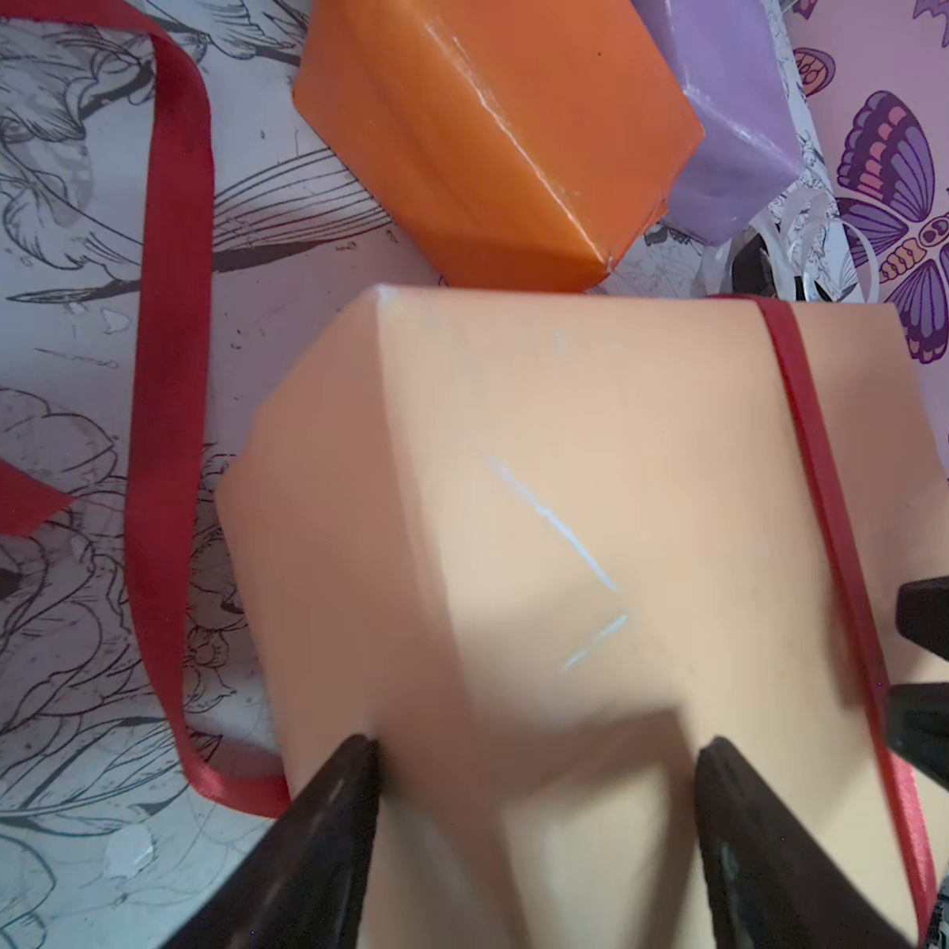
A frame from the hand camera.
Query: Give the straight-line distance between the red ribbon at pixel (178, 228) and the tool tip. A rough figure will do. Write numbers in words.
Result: twenty centimetres
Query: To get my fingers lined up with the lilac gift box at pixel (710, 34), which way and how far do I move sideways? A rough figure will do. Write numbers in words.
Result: ten centimetres to the right
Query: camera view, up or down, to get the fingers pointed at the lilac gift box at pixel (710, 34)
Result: up
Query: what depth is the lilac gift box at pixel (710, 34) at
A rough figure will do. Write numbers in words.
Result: thirty centimetres
